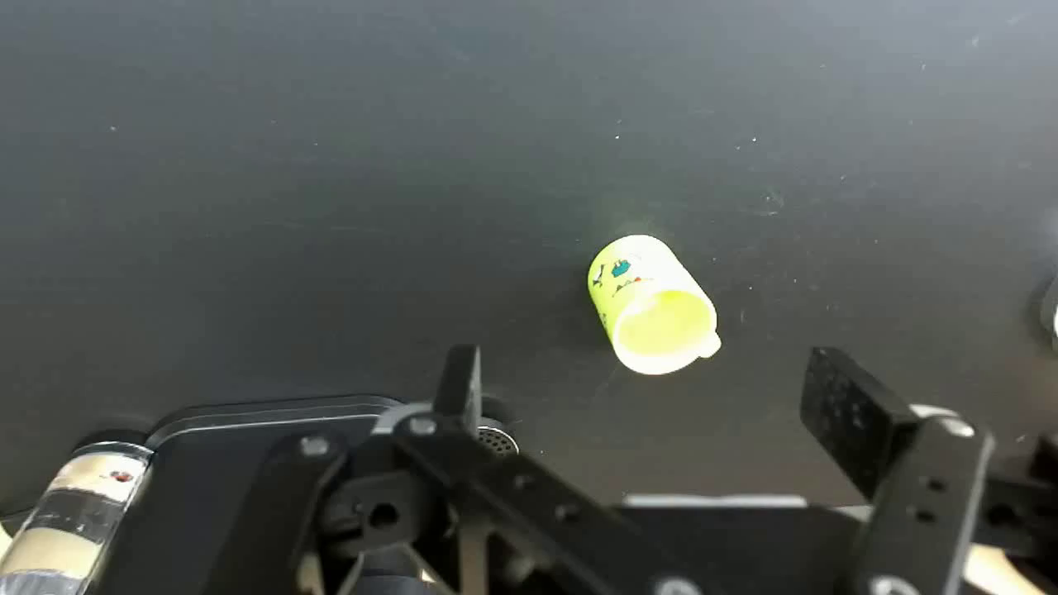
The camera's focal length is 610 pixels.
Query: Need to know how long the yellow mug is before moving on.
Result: Along its longest axis, the yellow mug measures 125 millimeters.
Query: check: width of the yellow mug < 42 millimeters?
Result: No
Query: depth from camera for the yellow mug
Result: The yellow mug sits 545 millimeters from the camera.
